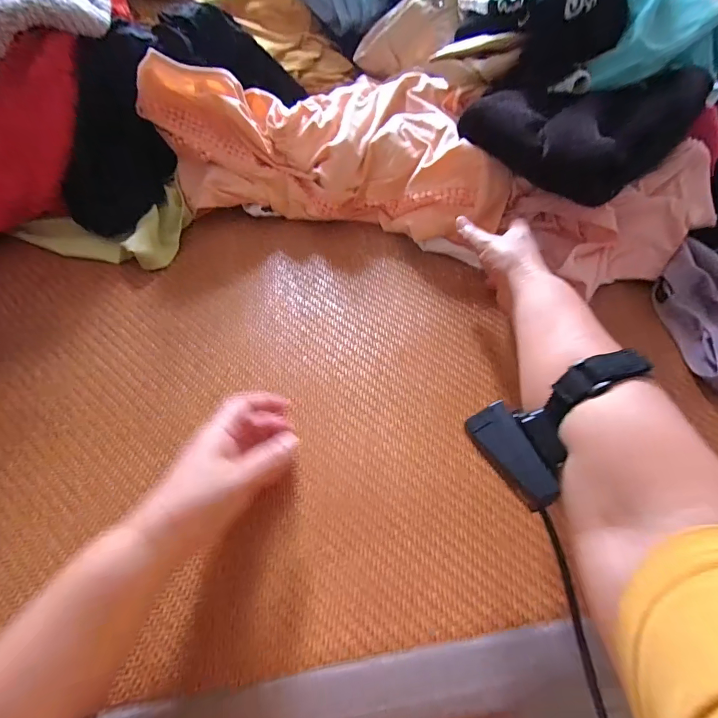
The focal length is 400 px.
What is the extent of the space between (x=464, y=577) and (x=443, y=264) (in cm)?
33.7

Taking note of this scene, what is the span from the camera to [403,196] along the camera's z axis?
489mm

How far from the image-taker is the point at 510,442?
0.258m

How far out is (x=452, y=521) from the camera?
33.4 centimetres

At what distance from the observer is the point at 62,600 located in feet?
0.671

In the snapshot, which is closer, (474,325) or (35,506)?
(35,506)

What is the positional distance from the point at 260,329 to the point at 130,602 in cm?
26.4

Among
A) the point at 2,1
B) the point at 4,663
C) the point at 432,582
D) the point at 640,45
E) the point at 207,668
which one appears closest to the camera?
the point at 4,663

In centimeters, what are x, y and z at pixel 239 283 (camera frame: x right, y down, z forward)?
(-13.8, -8.7, 45.8)

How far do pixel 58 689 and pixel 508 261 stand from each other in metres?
0.409

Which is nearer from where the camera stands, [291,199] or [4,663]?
[4,663]

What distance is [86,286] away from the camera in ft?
1.474

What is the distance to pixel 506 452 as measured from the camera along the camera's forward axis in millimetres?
259

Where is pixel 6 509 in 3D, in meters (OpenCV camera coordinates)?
(-0.288, 0.123, 0.326)

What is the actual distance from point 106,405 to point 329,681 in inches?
11.74

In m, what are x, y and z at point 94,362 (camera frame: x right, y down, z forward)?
(-0.263, 0.003, 0.397)

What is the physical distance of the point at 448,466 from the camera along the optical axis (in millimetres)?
358

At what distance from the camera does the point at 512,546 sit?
1.072 ft

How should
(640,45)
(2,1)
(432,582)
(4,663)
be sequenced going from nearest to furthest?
1. (4,663)
2. (432,582)
3. (2,1)
4. (640,45)

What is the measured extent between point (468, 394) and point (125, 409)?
12.95 inches

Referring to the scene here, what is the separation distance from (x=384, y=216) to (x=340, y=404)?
10.28 inches

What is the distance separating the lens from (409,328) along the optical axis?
43.5 cm

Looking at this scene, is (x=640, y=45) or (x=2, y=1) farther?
(x=640, y=45)
